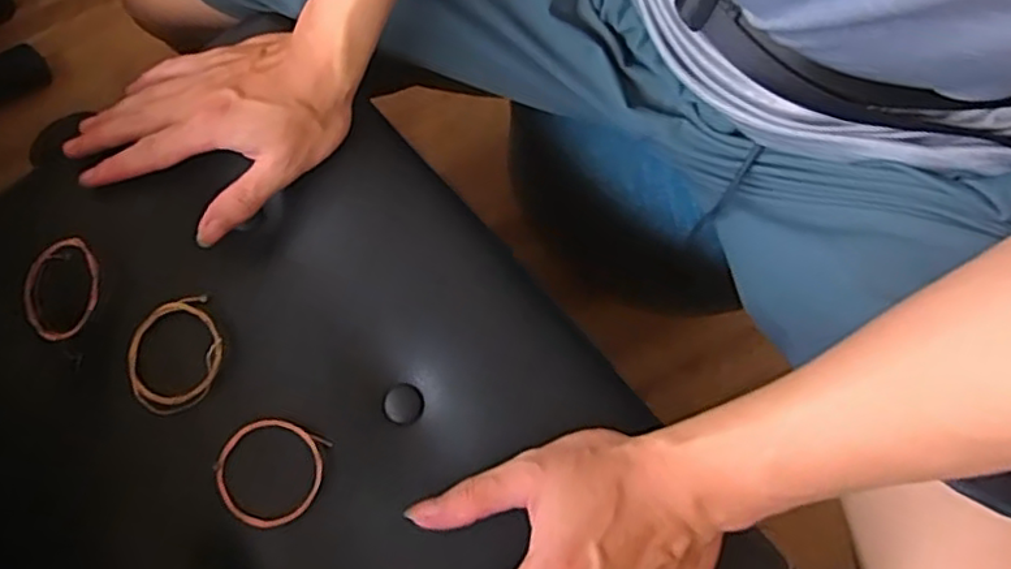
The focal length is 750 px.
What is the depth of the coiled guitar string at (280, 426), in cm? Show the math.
Edge pixels: (213, 473), (325, 473)
Actual span ≈ 5.8 cm
Span in the image = 325 − 213 = 112 px
Depth = focal length × actual span ÷ span in the image = 750 × 5.8 ÷ 112 = 38.8 cm
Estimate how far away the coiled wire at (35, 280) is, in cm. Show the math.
Edge pixels: (64, 238), (63, 342)
Actual span ≈ 5.8 cm
Span in the image = √((64 − 63)² + (342 − 238)²) = 104 px
Depth = focal length × actual span ÷ span in the image = 750 × 5.8 ÷ 104 = 41.8 cm
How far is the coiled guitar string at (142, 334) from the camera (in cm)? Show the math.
Edge pixels: (174, 299), (173, 414)
Actual span ≈ 6.1 cm
Span in the image = √((174 − 173)² + (414 − 299)²) = 115 px
Depth = focal length × actual span ÷ span in the image = 750 × 6.1 ÷ 115 = 39.8 cm
